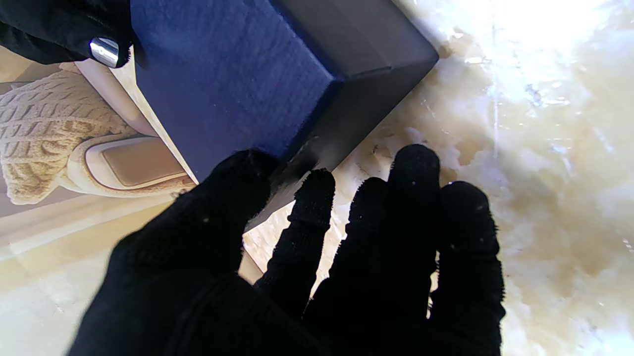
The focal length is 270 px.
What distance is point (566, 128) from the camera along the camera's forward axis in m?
0.102

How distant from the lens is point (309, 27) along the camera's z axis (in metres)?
0.086

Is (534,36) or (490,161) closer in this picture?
(534,36)

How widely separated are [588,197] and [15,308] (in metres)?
0.449

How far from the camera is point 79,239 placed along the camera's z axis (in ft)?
1.067

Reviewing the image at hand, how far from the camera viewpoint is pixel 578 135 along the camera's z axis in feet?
0.329

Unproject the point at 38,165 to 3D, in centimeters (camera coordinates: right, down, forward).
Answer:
(-36.6, -2.2, 35.3)

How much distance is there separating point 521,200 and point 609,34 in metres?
0.068

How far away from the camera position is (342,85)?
85 mm

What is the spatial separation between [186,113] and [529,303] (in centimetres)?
21.3

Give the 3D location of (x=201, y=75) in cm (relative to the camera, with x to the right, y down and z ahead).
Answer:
(-5.4, -5.2, 13.0)

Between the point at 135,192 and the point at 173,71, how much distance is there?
325 millimetres

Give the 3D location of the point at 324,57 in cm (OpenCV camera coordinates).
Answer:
(0.3, -3.9, 8.3)

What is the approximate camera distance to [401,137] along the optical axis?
0.152 m

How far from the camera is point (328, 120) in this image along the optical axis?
0.332 ft

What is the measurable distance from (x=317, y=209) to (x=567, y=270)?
116 millimetres

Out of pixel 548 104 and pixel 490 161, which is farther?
pixel 490 161

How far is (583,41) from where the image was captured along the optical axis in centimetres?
9.0

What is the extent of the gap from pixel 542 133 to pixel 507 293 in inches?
3.45

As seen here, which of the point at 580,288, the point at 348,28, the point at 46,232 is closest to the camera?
the point at 348,28

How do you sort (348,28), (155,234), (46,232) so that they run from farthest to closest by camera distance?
(46,232) → (348,28) → (155,234)

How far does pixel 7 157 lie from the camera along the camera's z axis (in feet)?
1.112

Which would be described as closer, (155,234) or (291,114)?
(155,234)
